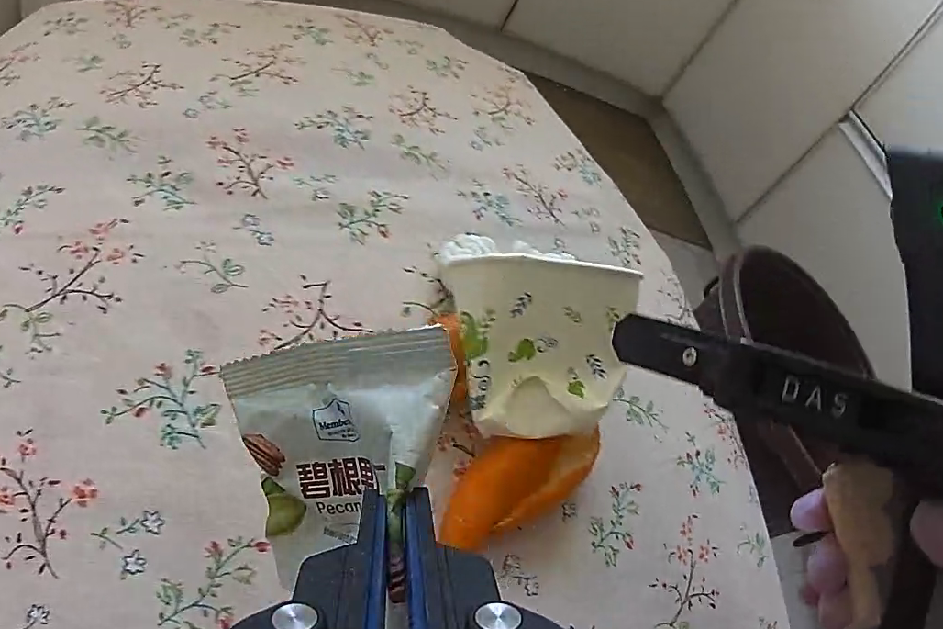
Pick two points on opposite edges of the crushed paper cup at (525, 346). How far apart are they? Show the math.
Actual span ≈ 8.0 cm
Edge pixels: (510, 435), (542, 254)
Span in pixels = √((542 − 510)² + (435 − 254)²) = 184 px
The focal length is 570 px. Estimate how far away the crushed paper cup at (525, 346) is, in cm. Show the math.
Distance from the camera = focal length × actual span ÷ span in pixels = 570 × 8.0 ÷ 184 = 24.8 cm
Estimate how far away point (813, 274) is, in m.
0.692
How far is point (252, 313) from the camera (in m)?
0.261
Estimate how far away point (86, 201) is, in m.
0.259
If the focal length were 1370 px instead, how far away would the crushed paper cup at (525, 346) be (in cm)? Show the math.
Distance from the camera = focal length × actual span ÷ span in pixels = 1370 × 8.0 ÷ 184 = 59.6 cm
